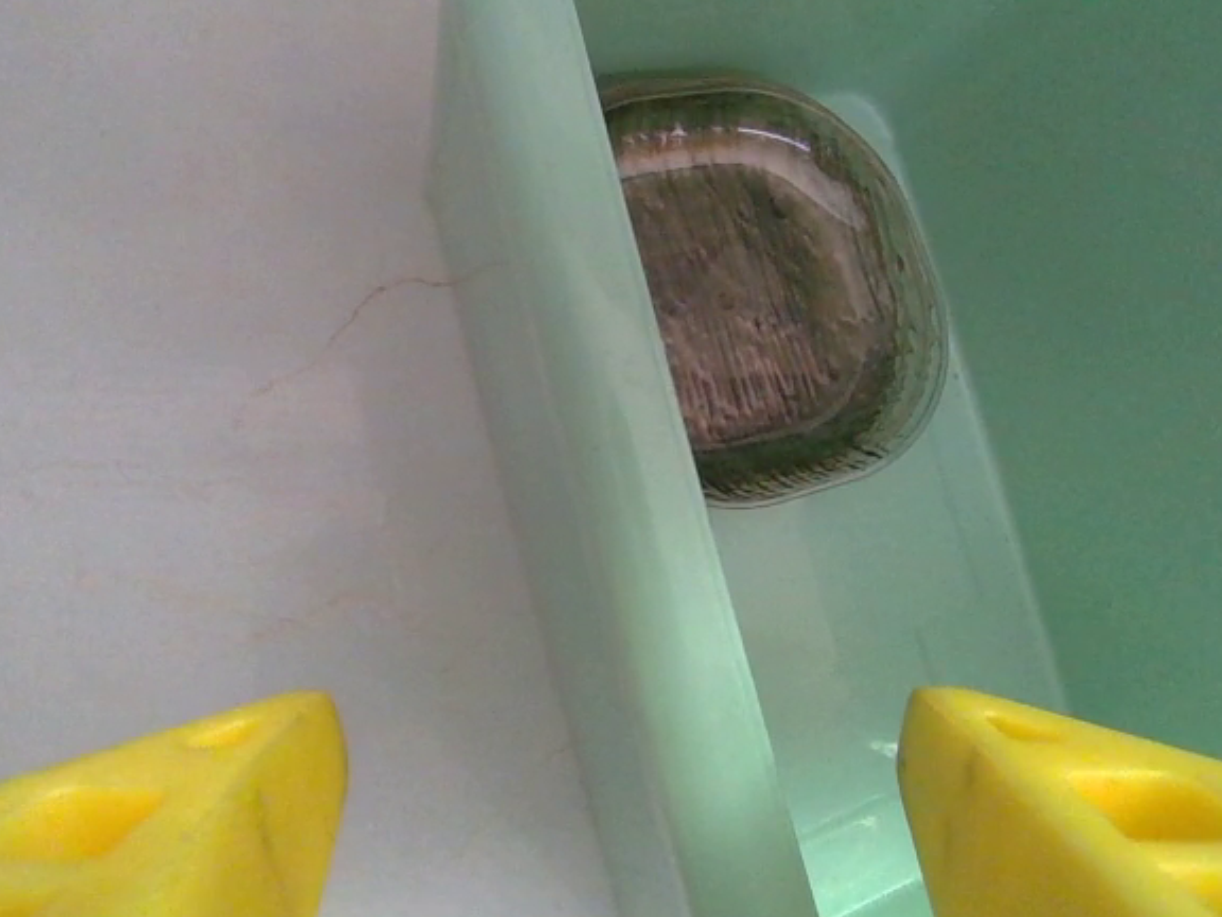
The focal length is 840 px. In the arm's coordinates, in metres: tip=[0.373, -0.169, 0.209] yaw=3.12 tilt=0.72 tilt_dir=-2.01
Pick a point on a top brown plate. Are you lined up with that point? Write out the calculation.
Top brown plate: pixel (777, 285)
Going straight down, the gripper lands at: (426, 640)
Offset right in the picture ~ 0.116 m
Offset up in the picture ~ 0.122 m
Picture right, in the arm's axes = (cos(yaw), sin(yaw)) = (cos(3.12), sin(3.12)) = (-1.000, 0.022)
Picture up, in the arm's axes = (-sin(yaw), cos(yaw)) = (-0.022, -1.000)
Move = offset right * picture right + offset up * picture up = 0.116 * (-1.000, 0.022) + 0.122 * (-0.022, -1.000) = (-0.119, -0.119) m
Goal = tip + move = (0.373, -0.169) + (-0.119, -0.119) = (0.254, -0.288) m
Length of the move = sqrt((-0.119)**2 + (-0.119)**2) = 0.168 m
Lined up (within 0.02 m)? 0.168 >= 0.02, so no
